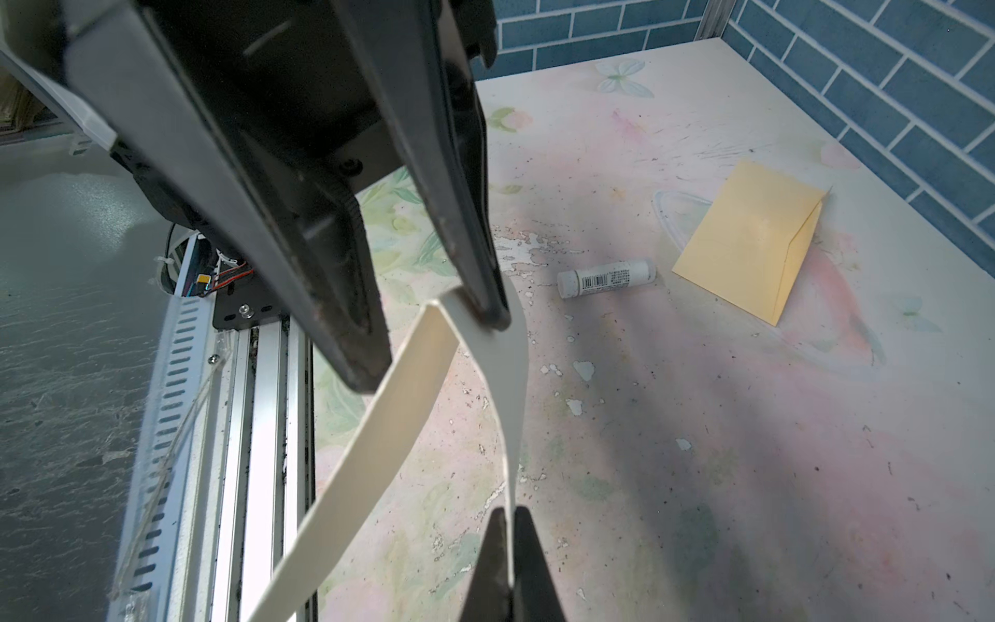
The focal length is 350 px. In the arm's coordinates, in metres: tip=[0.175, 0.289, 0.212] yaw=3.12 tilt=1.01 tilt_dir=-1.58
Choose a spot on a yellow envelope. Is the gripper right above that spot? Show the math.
Yellow envelope: pixel (741, 257)
Spot straight below the gripper: (504, 543)
Gap right in the picture ≈ 0.266 m
Gap up in the picture ≈ 0.258 m
Picture right, in the arm's axes = (cos(yaw), sin(yaw)) = (cos(3.12), sin(3.12)) = (-1.000, 0.022)
Picture up, in the arm's axes = (-sin(yaw), cos(yaw)) = (-0.022, -1.000)
Move = gap right · picture right + gap up · picture up = 0.266 · (-1.000, 0.022) + 0.258 · (-0.022, -1.000) = (-0.272, -0.252) m
Target = tip + move = (0.175, 0.289) + (-0.272, -0.252) = (-0.097, 0.037) m
Length of the move = √((-0.272)² + (-0.252)²) = 0.371 m
Lined up (within 0.02 m)? 0.371 ≥ 0.02, so no
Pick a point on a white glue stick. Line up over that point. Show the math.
White glue stick: pixel (634, 273)
Spot straight below the gripper: (504, 543)
Gap right in the picture ≈ 0.133 m
Gap up in the picture ≈ 0.222 m
Picture right, in the arm's axes = (cos(yaw), sin(yaw)) = (cos(3.12), sin(3.12)) = (-1.000, 0.022)
Picture up, in the arm's axes = (-sin(yaw), cos(yaw)) = (-0.022, -1.000)
Move = gap right · picture right + gap up · picture up = 0.133 · (-1.000, 0.022) + 0.222 · (-0.022, -1.000) = (-0.138, -0.219) m
Target = tip + move = (0.175, 0.289) + (-0.138, -0.219) = (0.037, 0.070) m
Length of the move = √((-0.138)² + (-0.219)²) = 0.259 m
Already lined up (within 0.02 m)? 0.259 ≥ 0.02, so no
